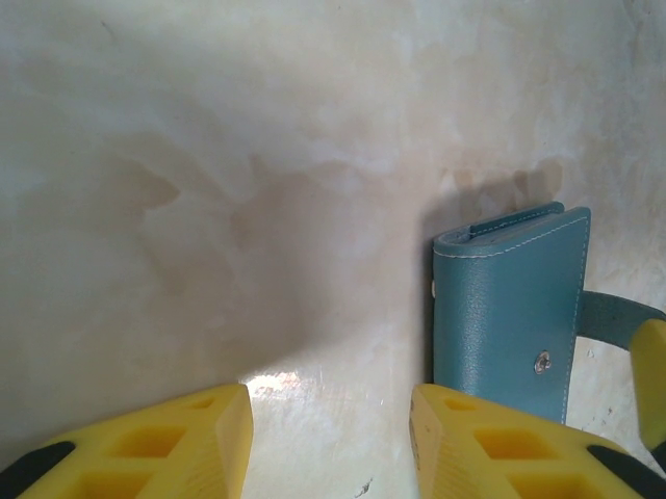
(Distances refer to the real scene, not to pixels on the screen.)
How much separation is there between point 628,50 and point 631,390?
244mm

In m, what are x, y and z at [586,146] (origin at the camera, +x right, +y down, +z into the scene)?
(0.117, -0.048, 0.182)

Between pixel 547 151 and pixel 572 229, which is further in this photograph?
pixel 547 151

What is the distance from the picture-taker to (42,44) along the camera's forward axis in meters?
0.060

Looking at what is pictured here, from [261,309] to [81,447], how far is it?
4.1 centimetres

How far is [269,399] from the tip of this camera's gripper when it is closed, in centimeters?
1.5

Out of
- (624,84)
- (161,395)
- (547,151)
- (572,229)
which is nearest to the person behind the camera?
(161,395)

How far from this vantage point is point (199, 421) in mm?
71

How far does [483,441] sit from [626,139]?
0.697ft

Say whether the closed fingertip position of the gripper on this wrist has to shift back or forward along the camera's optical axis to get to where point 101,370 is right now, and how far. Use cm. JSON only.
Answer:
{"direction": "back", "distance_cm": 2.1}

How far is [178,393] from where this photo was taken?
8.3 centimetres

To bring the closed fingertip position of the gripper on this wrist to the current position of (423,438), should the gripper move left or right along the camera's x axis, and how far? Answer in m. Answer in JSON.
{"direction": "right", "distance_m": 0.019}

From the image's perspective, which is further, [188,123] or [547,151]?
[547,151]

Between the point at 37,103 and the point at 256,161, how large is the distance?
38 millimetres

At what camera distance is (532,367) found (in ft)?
0.470

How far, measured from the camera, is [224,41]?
0.251 feet

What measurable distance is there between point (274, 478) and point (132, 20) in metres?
0.104

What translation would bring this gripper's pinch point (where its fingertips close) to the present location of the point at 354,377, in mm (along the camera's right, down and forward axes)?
(7, 1, 21)

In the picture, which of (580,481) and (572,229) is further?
(572,229)

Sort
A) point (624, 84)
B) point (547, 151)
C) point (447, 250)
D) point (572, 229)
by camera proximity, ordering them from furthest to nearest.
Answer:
point (624, 84) → point (547, 151) → point (572, 229) → point (447, 250)

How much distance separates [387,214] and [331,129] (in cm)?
2.9

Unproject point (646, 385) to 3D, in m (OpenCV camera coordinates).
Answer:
(0.110, 0.045, 0.139)

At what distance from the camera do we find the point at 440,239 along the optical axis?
0.392 feet

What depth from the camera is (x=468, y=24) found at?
118mm

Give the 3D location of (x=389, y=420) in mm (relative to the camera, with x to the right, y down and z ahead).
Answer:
(20, 53, 128)

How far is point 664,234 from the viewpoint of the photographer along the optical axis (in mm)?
287

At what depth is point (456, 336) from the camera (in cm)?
11.8
